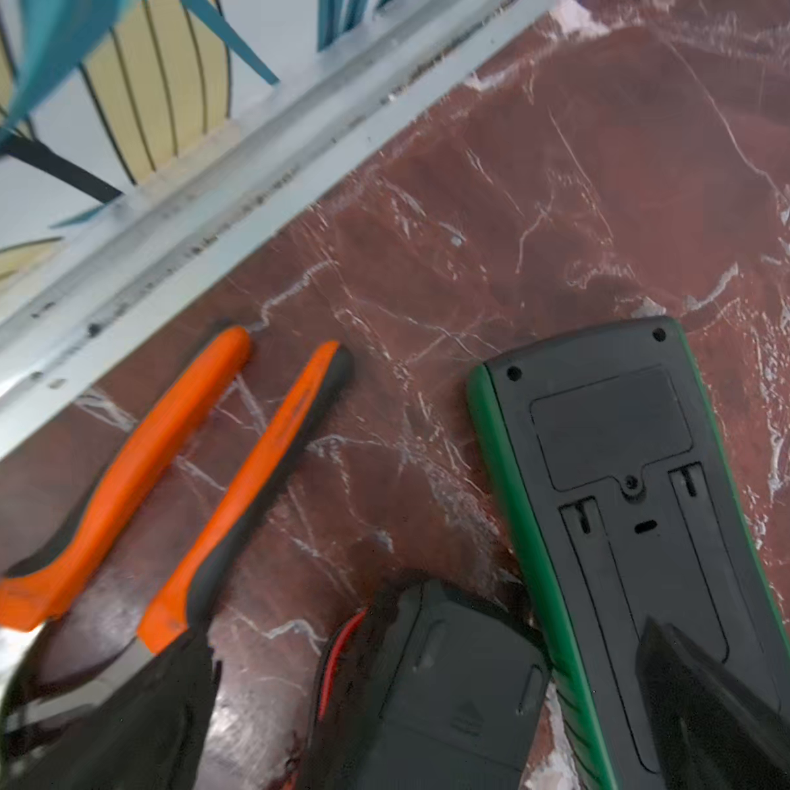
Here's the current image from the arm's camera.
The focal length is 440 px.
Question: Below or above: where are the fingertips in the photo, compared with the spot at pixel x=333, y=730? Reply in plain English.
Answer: The fingertips appear above the spot at pixel x=333, y=730 in the photo.

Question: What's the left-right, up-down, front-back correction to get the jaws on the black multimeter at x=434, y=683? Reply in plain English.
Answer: 0.002 meters right, 0.042 meters down and 0.018 meters forward in the hand's frame.

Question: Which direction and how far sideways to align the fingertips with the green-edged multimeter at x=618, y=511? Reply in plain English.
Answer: 0.066 meters right.

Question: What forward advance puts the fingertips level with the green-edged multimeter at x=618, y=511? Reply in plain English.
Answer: That'd be 0.058 meters.

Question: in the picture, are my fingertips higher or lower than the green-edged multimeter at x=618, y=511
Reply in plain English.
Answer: In the picture, the fingertips appear lower than the green-edged multimeter at x=618, y=511.

